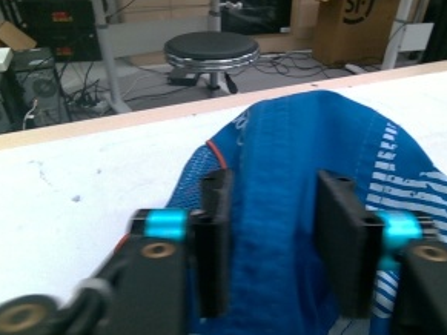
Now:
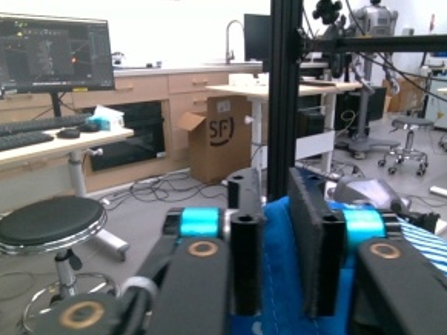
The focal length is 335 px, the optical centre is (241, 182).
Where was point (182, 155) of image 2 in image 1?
[305, 35]
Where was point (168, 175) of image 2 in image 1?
[289, 54]
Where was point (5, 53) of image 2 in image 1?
out of view
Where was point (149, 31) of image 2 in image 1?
out of view
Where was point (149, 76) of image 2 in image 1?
out of view
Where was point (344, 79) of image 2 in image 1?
out of view
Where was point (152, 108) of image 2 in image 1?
out of view
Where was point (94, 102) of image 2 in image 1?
out of view
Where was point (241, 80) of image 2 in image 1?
out of view
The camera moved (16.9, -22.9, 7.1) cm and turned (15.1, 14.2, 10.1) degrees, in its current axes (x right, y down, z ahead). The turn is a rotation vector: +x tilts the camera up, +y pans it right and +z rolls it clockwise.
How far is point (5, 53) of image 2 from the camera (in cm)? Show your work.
Match in image 1: out of view, so can't triangulate
Depth ≈ 139.0 cm
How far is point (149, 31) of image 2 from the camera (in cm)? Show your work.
Match in image 1: out of view, so can't triangulate
Depth ≈ 296.4 cm
